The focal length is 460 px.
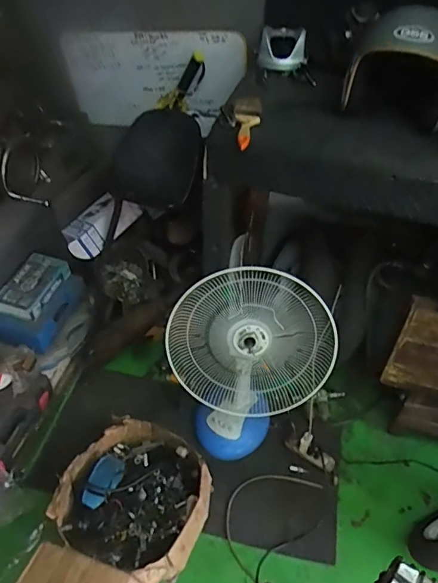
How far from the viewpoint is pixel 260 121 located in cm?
105.5

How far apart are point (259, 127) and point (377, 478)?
3.611 ft

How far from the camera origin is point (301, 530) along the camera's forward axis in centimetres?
131.2

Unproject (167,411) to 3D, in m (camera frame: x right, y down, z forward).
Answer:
(-0.181, 0.424, 1.643)

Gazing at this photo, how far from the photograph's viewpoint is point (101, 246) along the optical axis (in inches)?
58.85

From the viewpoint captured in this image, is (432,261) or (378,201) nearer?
(378,201)

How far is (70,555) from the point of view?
1.08 metres

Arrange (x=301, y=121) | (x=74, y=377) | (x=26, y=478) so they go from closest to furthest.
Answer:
(x=301, y=121), (x=26, y=478), (x=74, y=377)

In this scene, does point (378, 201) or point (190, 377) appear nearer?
point (378, 201)

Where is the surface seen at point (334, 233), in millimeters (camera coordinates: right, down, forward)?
(331, -167, 1329)

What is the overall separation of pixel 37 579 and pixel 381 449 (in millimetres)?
1087

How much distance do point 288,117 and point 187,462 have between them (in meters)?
0.94

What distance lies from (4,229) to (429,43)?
1066 millimetres

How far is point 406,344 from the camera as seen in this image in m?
1.27

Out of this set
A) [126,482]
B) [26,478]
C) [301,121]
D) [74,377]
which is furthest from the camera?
[74,377]

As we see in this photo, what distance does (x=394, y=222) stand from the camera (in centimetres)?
128.7

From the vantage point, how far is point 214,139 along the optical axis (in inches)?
40.35

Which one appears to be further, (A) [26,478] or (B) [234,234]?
(A) [26,478]

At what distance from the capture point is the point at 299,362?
4.263 feet

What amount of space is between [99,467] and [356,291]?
0.90 m

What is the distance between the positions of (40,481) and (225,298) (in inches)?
33.69

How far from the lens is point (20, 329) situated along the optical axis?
145.7cm

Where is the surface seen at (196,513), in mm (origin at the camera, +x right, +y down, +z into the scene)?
(-56, 555, 1157)
